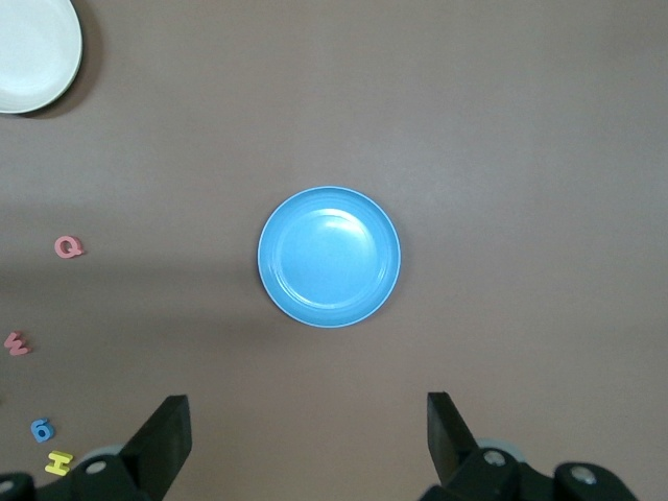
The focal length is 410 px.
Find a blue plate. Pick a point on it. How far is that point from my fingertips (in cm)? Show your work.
Where the fingertips would meet: at (309, 399), depth: about 16.4 cm
Blue plate: at (328, 249), depth: about 57.4 cm
Ahead = object depth - fingertip depth = 57.4 - 16.4 = 41.0 cm
Right of the fingertips: about -0.1 cm
Down from the fingertips: about -6.3 cm
Straight-line distance = sqrt(ahead^2 + right^2 + down^2) = sqrt(41.0^2 + (-0.1)^2 + (-6.3)^2) = 41.5 cm
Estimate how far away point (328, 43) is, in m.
0.56
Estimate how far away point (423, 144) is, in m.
0.57
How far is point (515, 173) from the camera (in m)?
0.57
